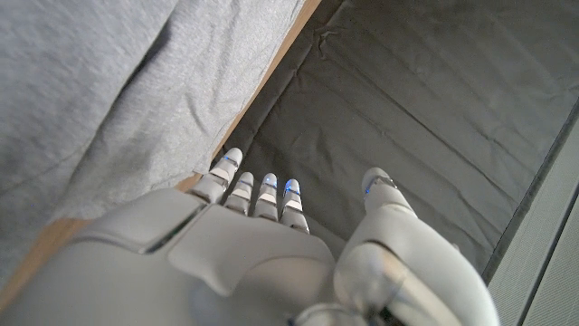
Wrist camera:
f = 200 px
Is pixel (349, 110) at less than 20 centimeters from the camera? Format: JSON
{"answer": false}
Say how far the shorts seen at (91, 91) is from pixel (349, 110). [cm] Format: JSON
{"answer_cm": 52.3}
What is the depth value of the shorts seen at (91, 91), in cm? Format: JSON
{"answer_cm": 10.5}
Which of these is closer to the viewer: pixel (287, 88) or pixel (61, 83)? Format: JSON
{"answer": "pixel (61, 83)"}
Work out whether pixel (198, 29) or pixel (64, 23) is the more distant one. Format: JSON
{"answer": "pixel (198, 29)"}
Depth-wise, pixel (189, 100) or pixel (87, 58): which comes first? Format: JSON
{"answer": "pixel (87, 58)"}
